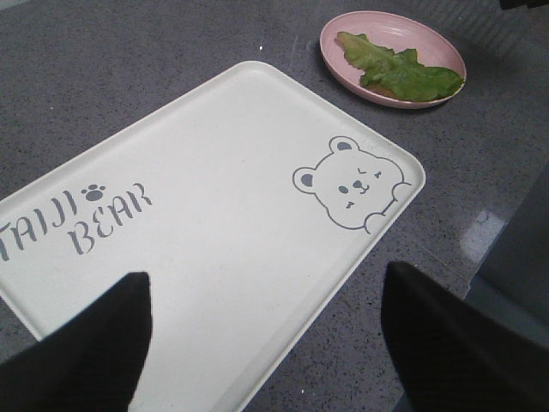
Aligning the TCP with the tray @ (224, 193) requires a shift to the left.
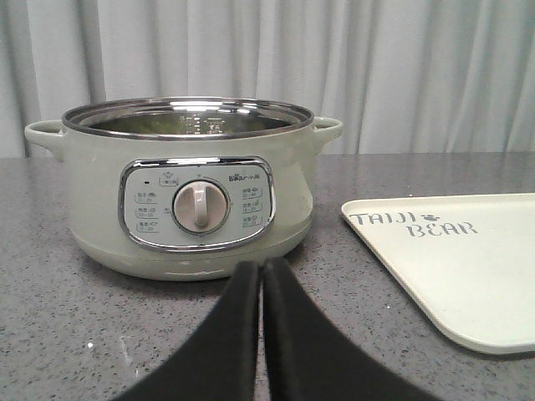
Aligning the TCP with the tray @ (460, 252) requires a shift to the right.
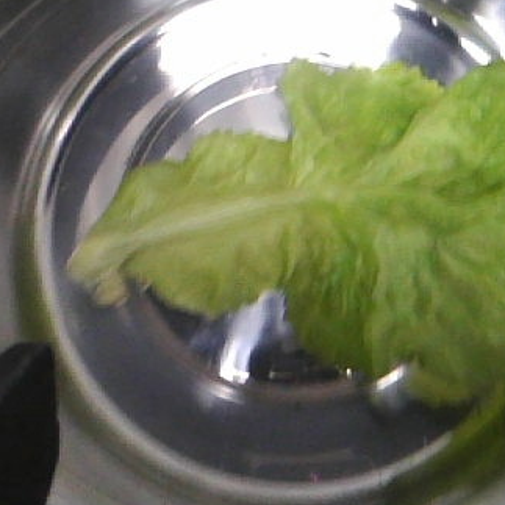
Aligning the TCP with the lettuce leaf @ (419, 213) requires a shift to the right.
